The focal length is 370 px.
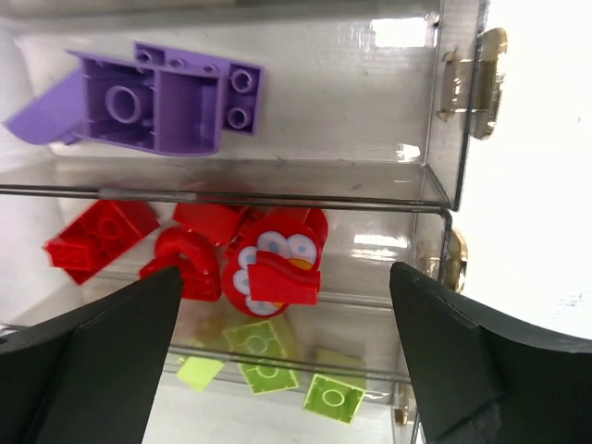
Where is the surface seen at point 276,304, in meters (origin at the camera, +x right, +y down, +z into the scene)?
(-0.011, 0.042, 0.192)

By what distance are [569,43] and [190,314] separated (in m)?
0.251

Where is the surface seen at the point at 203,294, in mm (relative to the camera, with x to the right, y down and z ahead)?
(-57, 42, 218)

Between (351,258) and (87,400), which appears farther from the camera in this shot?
(351,258)

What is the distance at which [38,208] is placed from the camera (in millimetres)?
240

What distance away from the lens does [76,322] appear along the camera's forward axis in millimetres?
88

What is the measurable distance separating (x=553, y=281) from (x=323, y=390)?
145 millimetres

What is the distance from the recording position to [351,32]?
0.173 metres

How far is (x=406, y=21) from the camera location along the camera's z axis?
167mm

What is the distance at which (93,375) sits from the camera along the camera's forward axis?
86mm

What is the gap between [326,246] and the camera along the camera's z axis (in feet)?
0.701

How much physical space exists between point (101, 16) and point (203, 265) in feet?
0.471

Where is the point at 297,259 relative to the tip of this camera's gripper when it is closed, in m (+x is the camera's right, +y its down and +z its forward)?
(0.005, -0.002, 0.030)

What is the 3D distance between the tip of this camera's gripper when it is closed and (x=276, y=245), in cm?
3.3

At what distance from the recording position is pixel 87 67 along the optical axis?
136 mm

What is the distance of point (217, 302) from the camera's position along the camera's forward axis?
0.235 m

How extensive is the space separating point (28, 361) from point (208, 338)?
0.169m

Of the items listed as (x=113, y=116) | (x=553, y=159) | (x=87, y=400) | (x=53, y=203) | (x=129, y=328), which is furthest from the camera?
(x=53, y=203)

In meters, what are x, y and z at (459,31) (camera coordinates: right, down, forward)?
(0.073, -0.087, 0.163)

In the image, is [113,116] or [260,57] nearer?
[113,116]

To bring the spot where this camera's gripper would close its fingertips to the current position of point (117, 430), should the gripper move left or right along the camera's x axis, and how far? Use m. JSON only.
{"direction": "left", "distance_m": 0.043}

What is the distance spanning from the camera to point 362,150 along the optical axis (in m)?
0.191

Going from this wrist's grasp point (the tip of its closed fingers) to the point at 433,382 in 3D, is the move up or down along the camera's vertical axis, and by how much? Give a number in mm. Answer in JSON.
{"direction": "down", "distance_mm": 25}

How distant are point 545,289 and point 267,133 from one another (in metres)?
0.175

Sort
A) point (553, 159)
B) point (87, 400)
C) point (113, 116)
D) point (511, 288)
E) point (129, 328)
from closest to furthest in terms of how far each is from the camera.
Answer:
point (87, 400) < point (129, 328) < point (113, 116) < point (553, 159) < point (511, 288)

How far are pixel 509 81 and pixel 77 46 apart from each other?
0.733ft

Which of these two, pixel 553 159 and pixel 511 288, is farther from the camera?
pixel 511 288
